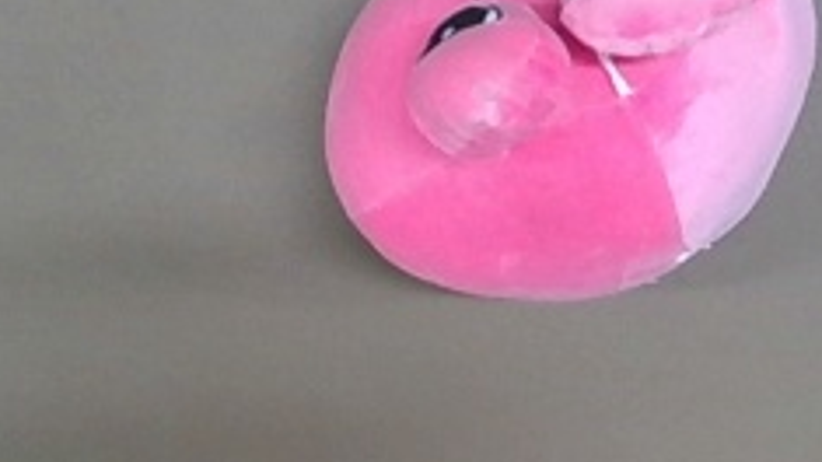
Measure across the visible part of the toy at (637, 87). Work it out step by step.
Real size ≈ 16.7 cm
Endpoints: (330, 87), (806, 87)
Apparent size = 806 − 330 = 476 px
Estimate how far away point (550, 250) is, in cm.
47.2
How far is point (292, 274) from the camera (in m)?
0.60
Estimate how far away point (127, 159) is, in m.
0.59
